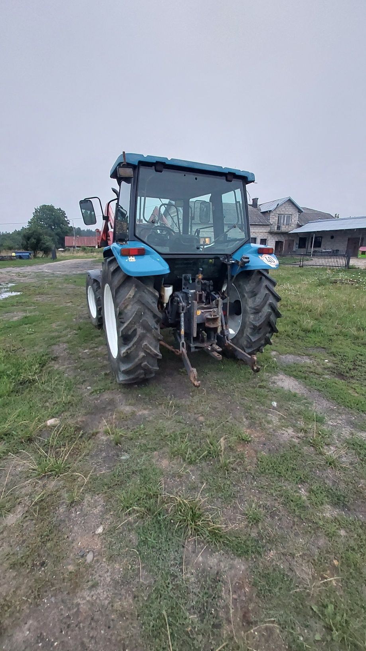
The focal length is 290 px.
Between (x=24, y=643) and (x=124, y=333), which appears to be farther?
(x=124, y=333)

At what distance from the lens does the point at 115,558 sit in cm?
147

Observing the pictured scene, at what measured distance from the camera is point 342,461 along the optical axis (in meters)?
2.14

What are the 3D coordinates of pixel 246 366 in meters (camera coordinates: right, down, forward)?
(0.80, 0.50, 3.61)

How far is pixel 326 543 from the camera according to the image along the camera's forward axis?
1.56m

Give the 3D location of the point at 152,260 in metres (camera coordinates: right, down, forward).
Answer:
(-0.30, -0.63, 2.80)

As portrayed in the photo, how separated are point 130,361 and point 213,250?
5.32 ft

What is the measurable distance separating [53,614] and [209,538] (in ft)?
2.55

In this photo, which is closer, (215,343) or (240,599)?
(240,599)

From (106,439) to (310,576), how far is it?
1575 millimetres

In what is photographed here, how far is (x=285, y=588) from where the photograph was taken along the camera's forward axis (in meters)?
1.36

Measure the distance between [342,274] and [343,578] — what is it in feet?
43.8

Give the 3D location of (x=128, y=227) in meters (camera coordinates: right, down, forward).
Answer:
(-0.58, -1.05, 3.09)

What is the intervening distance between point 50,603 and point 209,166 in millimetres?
3690

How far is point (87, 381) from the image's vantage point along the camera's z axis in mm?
3256

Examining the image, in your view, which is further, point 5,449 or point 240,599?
point 5,449

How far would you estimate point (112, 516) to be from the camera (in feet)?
5.51

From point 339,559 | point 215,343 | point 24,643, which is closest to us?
point 24,643

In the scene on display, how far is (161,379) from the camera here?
10.8 ft

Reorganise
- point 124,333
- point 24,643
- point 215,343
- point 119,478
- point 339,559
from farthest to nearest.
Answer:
point 215,343 > point 124,333 > point 119,478 > point 339,559 > point 24,643

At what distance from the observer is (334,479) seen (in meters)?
1.99

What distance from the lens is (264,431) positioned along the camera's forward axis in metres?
2.45

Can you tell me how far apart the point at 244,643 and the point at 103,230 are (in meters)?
5.08
